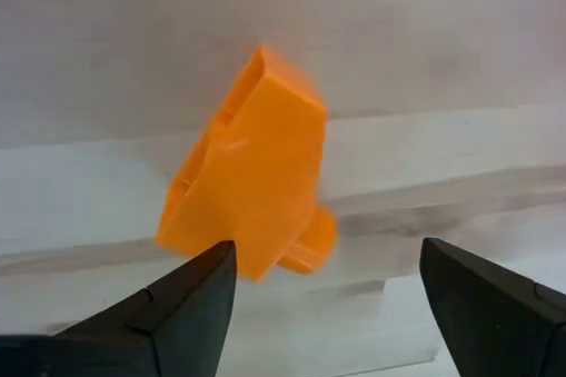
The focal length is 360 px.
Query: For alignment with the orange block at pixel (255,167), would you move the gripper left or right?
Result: left
